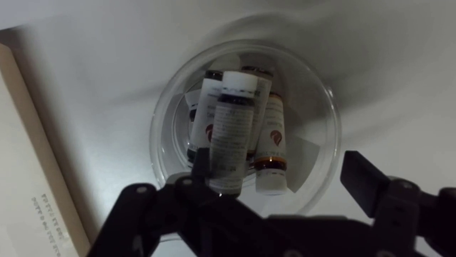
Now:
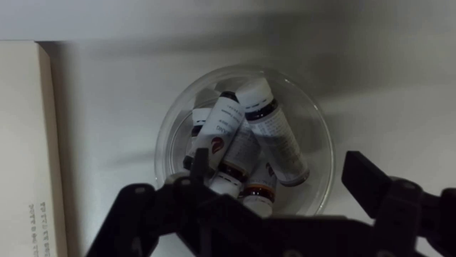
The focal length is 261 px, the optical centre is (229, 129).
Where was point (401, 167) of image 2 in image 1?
[412, 98]
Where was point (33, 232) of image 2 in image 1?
[43, 221]
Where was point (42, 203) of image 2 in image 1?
[43, 195]
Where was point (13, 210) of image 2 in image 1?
[19, 204]
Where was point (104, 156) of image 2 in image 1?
[94, 138]
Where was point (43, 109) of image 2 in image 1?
[15, 106]
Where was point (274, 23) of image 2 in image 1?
out of view
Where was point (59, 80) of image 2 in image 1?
[28, 70]
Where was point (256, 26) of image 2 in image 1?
out of view
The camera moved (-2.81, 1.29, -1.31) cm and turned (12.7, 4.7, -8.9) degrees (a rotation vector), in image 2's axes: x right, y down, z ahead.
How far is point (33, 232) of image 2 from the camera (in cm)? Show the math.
Same point in image 1: (43, 221)
Lens distortion: small
Corrected for the turn = (43, 221) rotated by (-12.7, -4.7, 8.9) degrees = (-33, 263)
Parallax in x = -33 − 33 = -66 px
Pixels from centre = -33 − 229 = -262 px
Depth = (focal length × move right − pixels from centre × move ahead) ÷ parallax = (261 × (-2.81) − (-262) × (-1.31)) ÷ (-66) = (-733.41 − 343.22) ÷ (-66) = -1076.63 ÷ (-66) = 16.3 cm
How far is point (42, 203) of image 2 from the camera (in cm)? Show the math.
Same point in image 1: (43, 195)
Lens distortion: small
Corrected for the turn = (43, 195) rotated by (-12.7, -4.7, 8.9) degrees = (-22, 231)
Parallax in x = -22 − 42 = -64 px
Pixels from centre = -22 − 229 = -251 px
Depth = (focal length × move right − pixels from centre × move ahead) ÷ parallax = (261 × (-2.81) − (-251) × (-1.31)) ÷ (-64) = (-733.41 − 328.81) ÷ (-64) = -1062.22 ÷ (-64) = 16.6 cm
